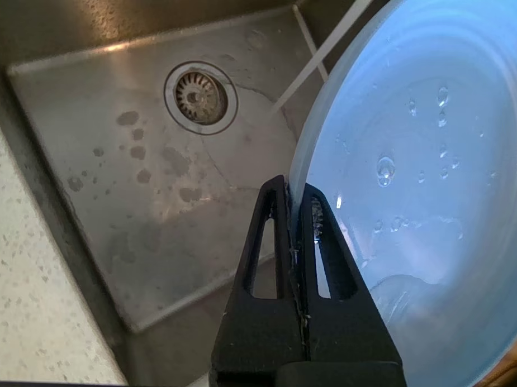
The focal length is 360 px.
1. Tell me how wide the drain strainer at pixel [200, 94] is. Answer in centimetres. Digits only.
11.3
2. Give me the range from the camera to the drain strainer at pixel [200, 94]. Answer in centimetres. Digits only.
56.1
